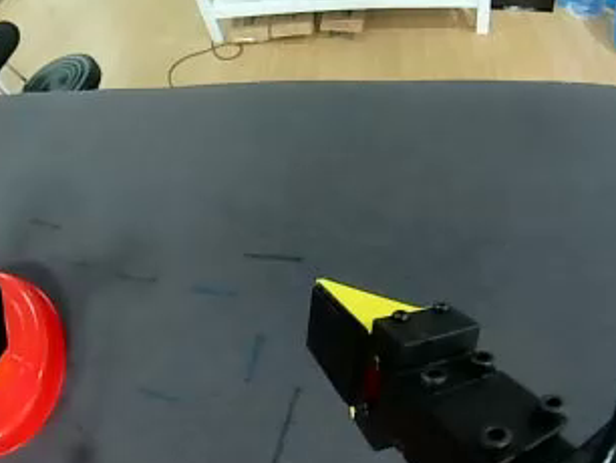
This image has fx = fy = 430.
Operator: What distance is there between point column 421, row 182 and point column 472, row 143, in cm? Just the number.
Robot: 5.8
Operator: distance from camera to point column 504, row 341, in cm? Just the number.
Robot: 25.2
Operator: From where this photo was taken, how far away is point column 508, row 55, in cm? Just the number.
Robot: 134.8
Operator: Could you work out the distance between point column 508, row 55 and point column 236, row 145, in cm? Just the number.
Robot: 138.2
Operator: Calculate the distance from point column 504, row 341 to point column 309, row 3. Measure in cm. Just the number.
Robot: 143.7
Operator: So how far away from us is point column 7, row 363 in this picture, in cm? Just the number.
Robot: 25.7
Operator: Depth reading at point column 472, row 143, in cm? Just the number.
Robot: 32.8
